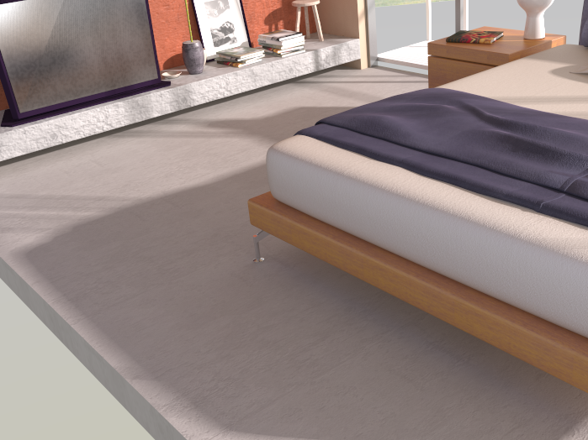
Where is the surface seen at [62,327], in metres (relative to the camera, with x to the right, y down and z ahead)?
(-0.98, 0.46, 3.20)

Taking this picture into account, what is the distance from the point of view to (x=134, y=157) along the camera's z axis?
4.92 m

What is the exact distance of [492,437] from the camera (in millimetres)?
2270

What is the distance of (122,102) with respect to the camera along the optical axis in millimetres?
5196

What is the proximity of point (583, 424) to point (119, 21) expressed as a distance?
4066mm

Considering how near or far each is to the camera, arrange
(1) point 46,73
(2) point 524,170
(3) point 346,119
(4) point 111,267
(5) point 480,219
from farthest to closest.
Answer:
(1) point 46,73, (4) point 111,267, (3) point 346,119, (2) point 524,170, (5) point 480,219

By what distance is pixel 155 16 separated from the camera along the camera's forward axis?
5.78 metres

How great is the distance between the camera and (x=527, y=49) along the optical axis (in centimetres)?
431

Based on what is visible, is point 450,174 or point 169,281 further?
point 169,281

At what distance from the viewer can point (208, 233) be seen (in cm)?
376

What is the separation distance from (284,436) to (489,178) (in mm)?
1111

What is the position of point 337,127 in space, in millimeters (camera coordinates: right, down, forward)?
(193, -409, 3272)

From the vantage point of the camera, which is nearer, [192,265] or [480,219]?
[480,219]

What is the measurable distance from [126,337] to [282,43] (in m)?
3.56

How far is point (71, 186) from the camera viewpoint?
453 cm

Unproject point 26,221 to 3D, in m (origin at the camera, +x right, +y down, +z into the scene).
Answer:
(-1.47, 0.01, 4.12)

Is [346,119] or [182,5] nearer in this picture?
[346,119]

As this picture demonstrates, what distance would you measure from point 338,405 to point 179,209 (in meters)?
1.90

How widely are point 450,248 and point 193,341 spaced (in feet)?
3.53

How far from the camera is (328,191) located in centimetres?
288

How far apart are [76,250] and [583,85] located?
2597mm

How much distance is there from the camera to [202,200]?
4155 mm

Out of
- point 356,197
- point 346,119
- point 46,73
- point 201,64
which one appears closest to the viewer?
point 356,197
